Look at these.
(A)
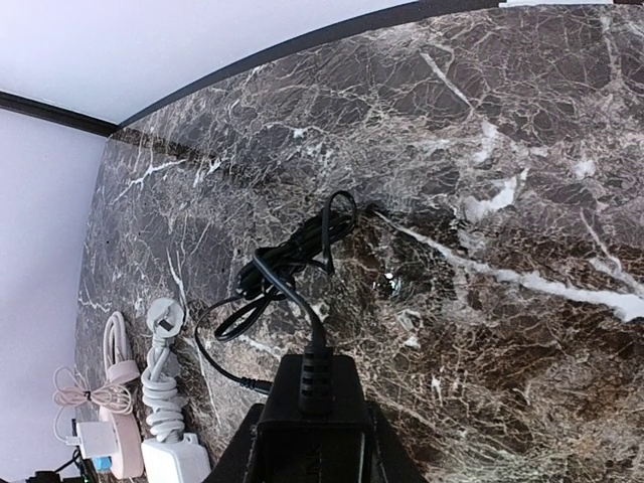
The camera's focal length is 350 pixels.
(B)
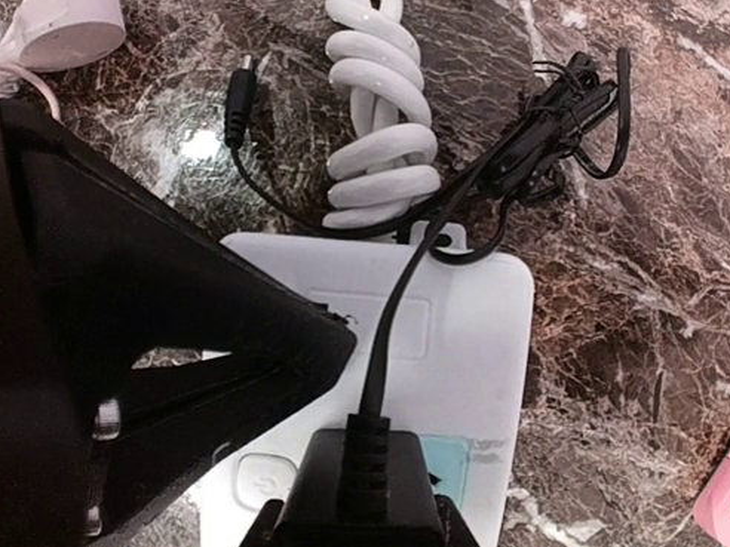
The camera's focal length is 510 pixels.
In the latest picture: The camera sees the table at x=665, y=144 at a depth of 14 cm.
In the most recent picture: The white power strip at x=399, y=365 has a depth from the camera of 11 cm.
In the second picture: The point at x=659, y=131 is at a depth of 14 cm.
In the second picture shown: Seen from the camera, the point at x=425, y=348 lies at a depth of 11 cm.
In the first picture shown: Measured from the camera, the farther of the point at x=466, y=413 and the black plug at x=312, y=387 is the point at x=466, y=413.
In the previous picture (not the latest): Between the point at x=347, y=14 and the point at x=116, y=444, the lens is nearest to the point at x=347, y=14.
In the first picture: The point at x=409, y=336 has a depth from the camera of 14 cm.
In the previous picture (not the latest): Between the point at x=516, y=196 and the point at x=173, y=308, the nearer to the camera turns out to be the point at x=516, y=196.
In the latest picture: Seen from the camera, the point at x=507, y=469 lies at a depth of 11 cm.
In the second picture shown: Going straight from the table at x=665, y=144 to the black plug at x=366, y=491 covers 14 cm.
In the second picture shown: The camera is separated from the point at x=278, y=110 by 15 cm.
